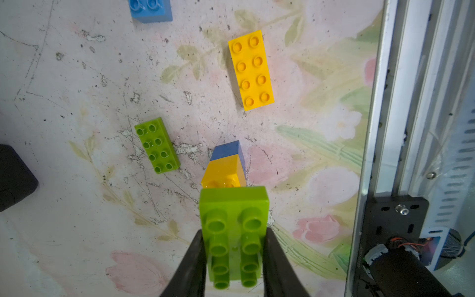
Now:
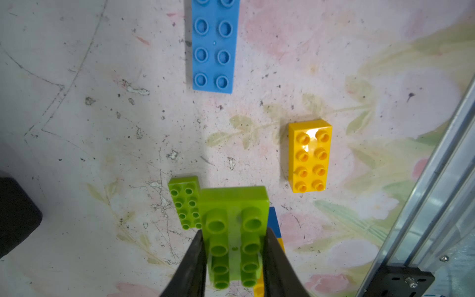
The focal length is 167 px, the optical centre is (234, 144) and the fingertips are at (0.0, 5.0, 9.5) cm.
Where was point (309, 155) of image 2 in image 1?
[246, 63]
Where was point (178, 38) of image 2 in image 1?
out of view
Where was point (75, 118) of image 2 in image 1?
[51, 76]
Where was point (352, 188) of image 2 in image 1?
[309, 105]
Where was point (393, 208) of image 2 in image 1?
[358, 122]
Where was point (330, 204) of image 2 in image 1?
[293, 129]
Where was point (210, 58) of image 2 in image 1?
out of view
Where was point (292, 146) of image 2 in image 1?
[232, 60]
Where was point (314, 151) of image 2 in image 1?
[251, 59]
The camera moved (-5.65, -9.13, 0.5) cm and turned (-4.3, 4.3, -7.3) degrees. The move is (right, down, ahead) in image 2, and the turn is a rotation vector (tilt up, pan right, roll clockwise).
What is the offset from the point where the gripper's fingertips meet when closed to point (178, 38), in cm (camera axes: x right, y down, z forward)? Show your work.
Match in image 1: out of view, so can't triangulate
Depth by eye ≈ 13.4 cm
Right of the camera ≈ -4.5 cm
Down from the camera ≈ -8.0 cm
Offset = (right, down, depth) - fingertips = (-4.5, -8.0, 13.4) - (0.0, 5.0, 9.5) = (-4.5, -13.0, 3.9) cm
Is that point where the fingertips would close? no
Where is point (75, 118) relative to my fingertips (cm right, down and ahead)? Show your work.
Match in image 1: (51, 76)
Lens distortion: small
With the camera's turn undone = (51, 76) rotated by (4.3, -4.3, 7.3) degrees = (25, 27)
Disparity in y = 27 - 118 = -91 px
Pixels from centre = 27 - 144 = -117 px
Depth = (focal length · move down - pixels from centre · move ahead) / disparity = (167 · (-9.13) - (-117) · 0.5) / (-91) = (-1524.71 - (-58.5)) / (-91) = -1466.21 / (-91) = 16.1 cm
Right of the camera ≈ -15.3 cm
Down from the camera ≈ -2.3 cm
Offset = (right, down, depth) - fingertips = (-15.3, -2.3, 16.1) - (0.0, 5.0, 9.5) = (-15.3, -7.3, 6.6) cm
Is that point where the fingertips would close? no
